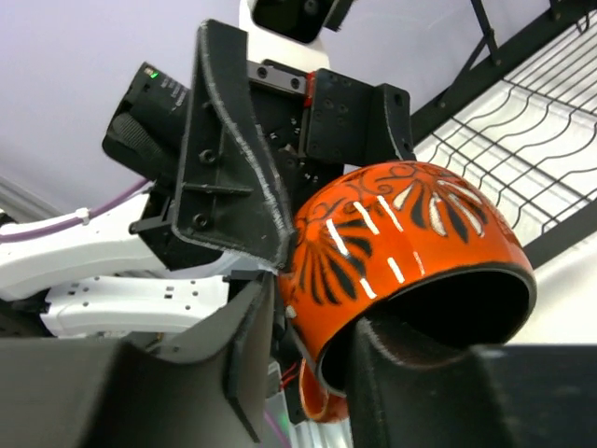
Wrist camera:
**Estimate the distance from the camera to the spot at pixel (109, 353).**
about 34 millimetres

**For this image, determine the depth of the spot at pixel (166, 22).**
about 466 millimetres

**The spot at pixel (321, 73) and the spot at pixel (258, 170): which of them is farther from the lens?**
the spot at pixel (321, 73)

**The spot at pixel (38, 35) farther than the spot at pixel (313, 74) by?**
about 239 millimetres

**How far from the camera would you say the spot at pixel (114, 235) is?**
about 313 millimetres

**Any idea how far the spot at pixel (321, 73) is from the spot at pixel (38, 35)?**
about 435 millimetres

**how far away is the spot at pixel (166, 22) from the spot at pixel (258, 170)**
about 438 millimetres

